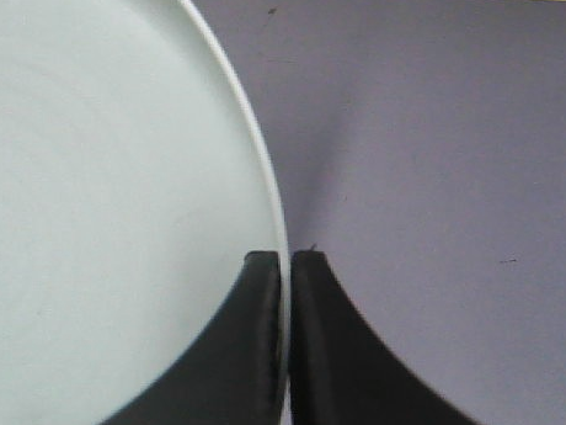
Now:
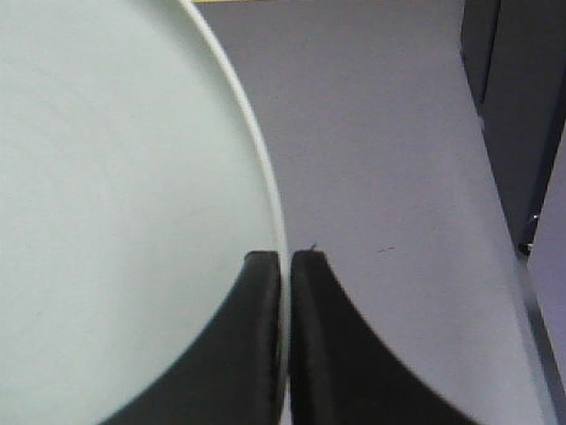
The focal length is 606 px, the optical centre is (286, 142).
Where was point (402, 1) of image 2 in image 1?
[545, 6]
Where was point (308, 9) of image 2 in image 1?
[442, 6]
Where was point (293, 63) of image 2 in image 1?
[422, 59]
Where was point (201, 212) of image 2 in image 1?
moved
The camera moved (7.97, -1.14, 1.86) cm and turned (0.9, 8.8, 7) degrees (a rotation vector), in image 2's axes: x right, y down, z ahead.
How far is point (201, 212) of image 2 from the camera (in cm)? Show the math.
In image 1: it moved, so can't triangulate
Estimated depth ≈ 14.1 cm
